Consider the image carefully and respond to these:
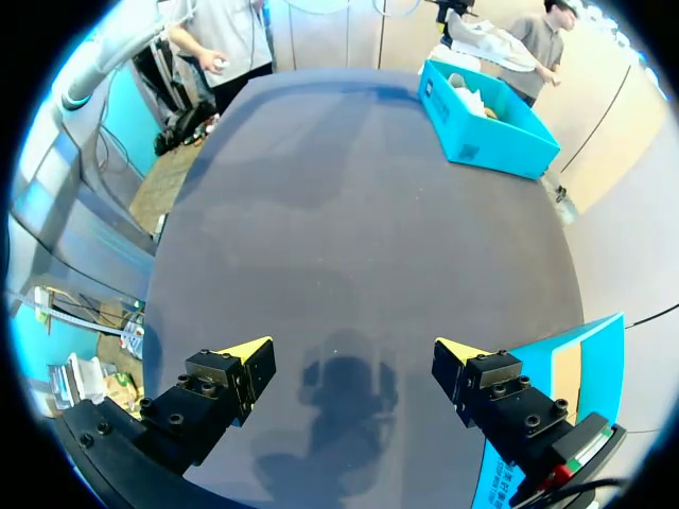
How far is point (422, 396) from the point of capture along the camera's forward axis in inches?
10.73

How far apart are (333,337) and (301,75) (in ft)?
2.938

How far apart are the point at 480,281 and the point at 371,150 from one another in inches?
13.52

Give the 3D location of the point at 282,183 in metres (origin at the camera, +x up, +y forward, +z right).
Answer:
(0.150, 0.403, -0.141)

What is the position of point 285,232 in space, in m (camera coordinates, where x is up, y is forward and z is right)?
(0.047, 0.363, -0.116)

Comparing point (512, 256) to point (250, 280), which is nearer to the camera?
point (250, 280)

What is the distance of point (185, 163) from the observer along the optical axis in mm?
1477

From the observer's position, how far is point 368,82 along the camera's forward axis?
590 mm

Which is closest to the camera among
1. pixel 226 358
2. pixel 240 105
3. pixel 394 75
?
pixel 226 358

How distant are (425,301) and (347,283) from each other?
0.123 meters

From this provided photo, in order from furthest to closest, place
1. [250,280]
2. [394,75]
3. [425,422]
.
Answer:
[394,75]
[250,280]
[425,422]

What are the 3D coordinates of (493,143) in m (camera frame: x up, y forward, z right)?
(0.254, 0.367, 0.301)

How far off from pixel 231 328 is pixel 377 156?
0.426 meters

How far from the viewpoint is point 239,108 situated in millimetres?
533

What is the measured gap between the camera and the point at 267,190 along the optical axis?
0.397 metres

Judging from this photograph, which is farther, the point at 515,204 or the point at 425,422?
the point at 515,204

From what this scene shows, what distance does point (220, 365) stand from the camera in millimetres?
64

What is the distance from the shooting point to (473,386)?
7.1 centimetres

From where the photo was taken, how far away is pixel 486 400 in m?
0.060

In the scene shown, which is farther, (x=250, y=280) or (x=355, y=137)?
(x=355, y=137)

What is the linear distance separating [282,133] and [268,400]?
56.1 cm

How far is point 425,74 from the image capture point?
46.9cm

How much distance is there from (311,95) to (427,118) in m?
0.356
